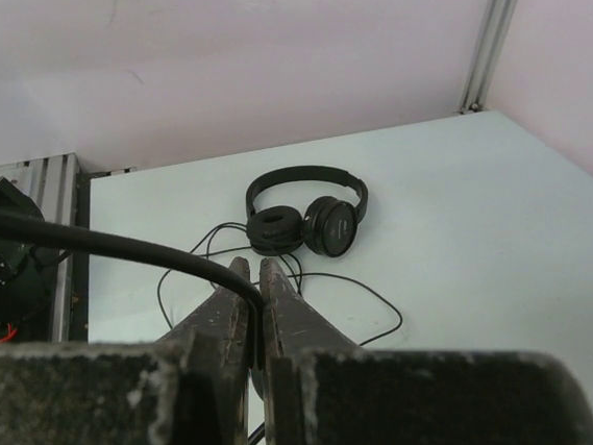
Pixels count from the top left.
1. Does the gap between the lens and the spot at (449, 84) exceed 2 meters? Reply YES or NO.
NO
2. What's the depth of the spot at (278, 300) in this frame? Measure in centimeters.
10.3 centimeters
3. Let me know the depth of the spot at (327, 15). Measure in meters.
0.693 meters
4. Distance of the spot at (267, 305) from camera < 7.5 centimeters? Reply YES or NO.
NO
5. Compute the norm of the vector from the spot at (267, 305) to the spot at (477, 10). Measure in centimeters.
83.0 centimeters
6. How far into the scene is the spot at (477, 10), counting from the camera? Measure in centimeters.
77.3 centimeters
